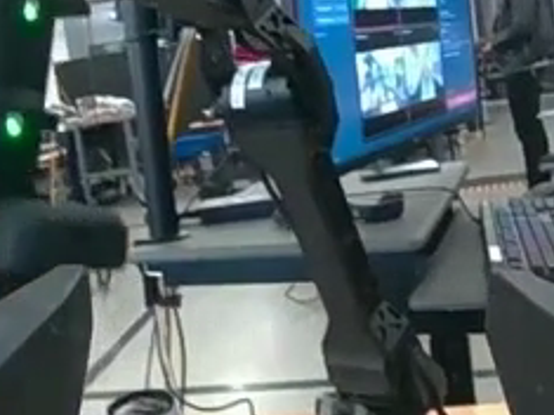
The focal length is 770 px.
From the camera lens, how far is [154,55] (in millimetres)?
1170

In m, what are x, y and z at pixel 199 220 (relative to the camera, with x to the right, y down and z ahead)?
(-0.135, 0.021, 1.308)

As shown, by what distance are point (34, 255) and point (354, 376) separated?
16.15 inches

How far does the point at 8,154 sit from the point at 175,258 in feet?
2.61

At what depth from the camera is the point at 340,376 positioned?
68.0 cm

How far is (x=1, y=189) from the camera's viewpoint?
14.32 inches

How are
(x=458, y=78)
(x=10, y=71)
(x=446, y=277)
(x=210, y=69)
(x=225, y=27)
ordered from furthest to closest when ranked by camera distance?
(x=458, y=78) > (x=446, y=277) > (x=210, y=69) > (x=225, y=27) > (x=10, y=71)

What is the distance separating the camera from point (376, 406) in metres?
0.70

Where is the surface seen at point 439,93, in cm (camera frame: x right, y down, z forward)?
(28.9, -20.6, 138.5)

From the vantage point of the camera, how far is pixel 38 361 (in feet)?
0.27

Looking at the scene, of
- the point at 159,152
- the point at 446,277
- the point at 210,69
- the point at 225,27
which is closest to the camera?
the point at 225,27

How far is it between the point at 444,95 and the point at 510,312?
1.35 m

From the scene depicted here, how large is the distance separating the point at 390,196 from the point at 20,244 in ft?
3.12

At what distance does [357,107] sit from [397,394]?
0.52 metres

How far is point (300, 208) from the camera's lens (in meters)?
0.60

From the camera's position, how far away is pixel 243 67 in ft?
1.90

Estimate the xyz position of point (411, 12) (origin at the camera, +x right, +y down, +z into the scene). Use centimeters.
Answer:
(22.4, -32.8, 128.9)

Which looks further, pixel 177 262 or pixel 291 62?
pixel 177 262

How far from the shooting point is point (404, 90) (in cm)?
124.8

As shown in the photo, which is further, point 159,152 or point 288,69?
point 159,152

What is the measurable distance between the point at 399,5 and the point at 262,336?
2618mm

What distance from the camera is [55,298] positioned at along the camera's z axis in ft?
0.30

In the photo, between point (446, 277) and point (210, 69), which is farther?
point (446, 277)
